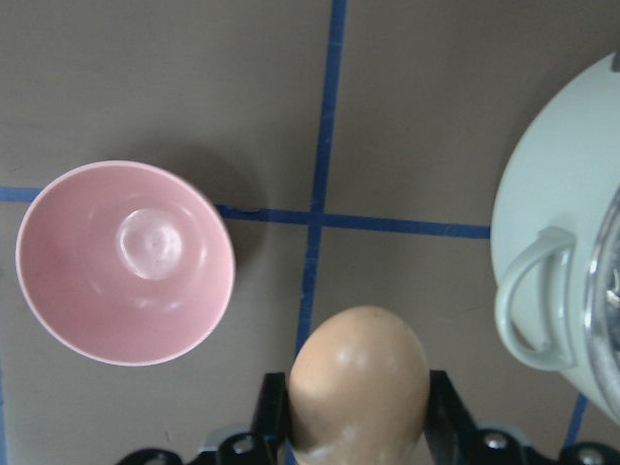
the surface at [352, 427] distance from viewpoint	13.1 centimetres.
greater camera distance (the surface at [584, 175], the surface at [206, 3])	The surface at [206, 3].
distance between the surface at [90, 438] and the surface at [352, 427]	34.7 centimetres.
the surface at [435, 346] depth	37.5 centimetres.
nearest pick (the surface at [328, 69], the surface at [90, 438])	The surface at [328, 69].
